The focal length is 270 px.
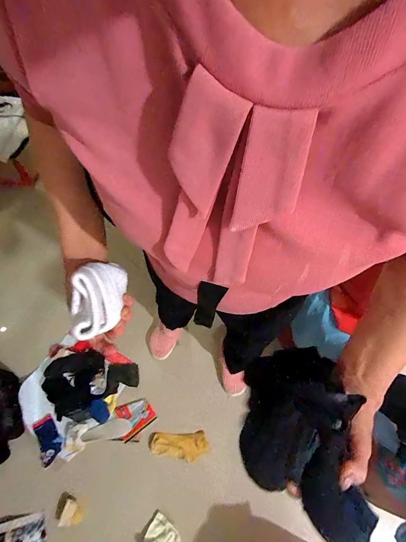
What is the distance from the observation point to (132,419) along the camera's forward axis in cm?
106.2

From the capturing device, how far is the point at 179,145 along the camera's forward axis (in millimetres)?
154

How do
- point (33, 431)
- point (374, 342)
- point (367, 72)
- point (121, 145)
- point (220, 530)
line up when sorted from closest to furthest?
point (367, 72) < point (121, 145) < point (374, 342) < point (220, 530) < point (33, 431)

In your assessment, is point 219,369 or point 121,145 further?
point 219,369

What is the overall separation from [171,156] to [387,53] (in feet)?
0.36

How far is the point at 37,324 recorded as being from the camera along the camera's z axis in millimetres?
1282

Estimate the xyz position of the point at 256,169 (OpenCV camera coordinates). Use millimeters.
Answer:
(30, -58, 152)

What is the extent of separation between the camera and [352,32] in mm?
106

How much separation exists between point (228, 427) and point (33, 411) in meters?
0.79

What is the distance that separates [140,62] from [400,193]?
0.16 metres

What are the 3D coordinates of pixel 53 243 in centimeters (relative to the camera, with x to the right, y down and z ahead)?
(-71.2, -13.1, 127.0)

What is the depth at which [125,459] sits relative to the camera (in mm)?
1010

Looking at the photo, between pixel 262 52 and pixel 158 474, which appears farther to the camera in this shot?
pixel 158 474

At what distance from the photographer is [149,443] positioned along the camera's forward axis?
3.352 feet

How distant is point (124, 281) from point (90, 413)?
3.077 feet

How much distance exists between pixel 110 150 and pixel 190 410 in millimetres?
1118

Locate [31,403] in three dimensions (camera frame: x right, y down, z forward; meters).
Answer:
(-0.700, 0.541, 1.092)

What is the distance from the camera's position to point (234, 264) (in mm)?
223

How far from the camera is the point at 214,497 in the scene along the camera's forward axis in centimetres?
98.6

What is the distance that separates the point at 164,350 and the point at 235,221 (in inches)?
42.37

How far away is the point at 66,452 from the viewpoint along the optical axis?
99.4 cm

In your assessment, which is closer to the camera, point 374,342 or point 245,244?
point 245,244

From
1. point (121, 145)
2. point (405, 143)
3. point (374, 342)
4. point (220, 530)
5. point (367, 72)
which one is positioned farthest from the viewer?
point (220, 530)
